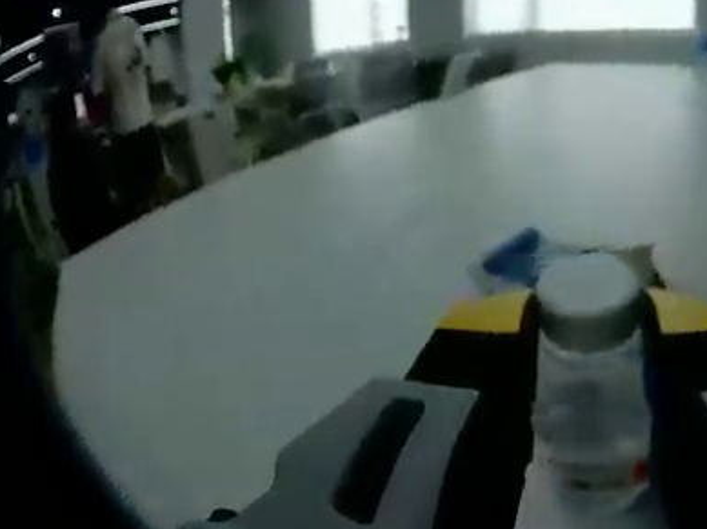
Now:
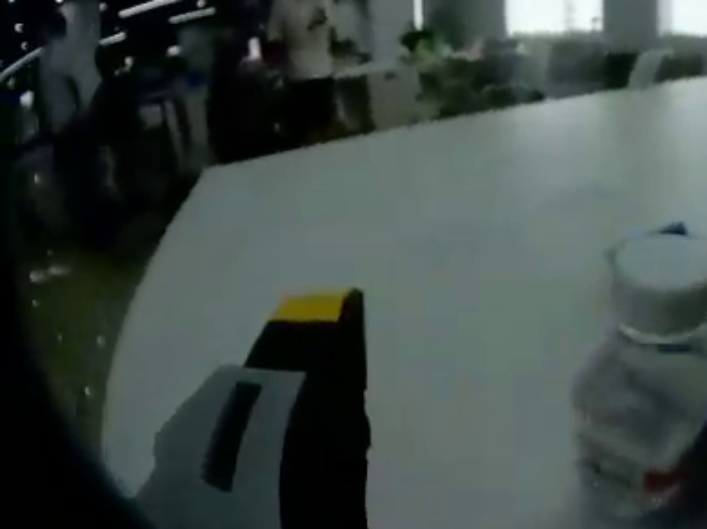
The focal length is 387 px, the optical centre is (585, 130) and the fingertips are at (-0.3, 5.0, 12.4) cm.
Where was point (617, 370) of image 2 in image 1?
[575, 391]
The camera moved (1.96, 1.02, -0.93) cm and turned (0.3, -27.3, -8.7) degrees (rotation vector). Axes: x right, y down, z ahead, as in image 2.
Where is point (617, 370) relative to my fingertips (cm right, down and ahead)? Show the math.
Match in image 1: (575, 391)
Lens distortion: too large to triangulate
Depth by eye ≈ 10.6 cm
Right of the camera ≈ 1.0 cm
Down from the camera ≈ 7.7 cm
From the fingertips = (right, down, depth) - fingertips = (1.0, 7.7, 10.6) - (-0.3, 5.0, 12.4) = (1.3, 2.7, -1.8) cm
Between the fingers? no
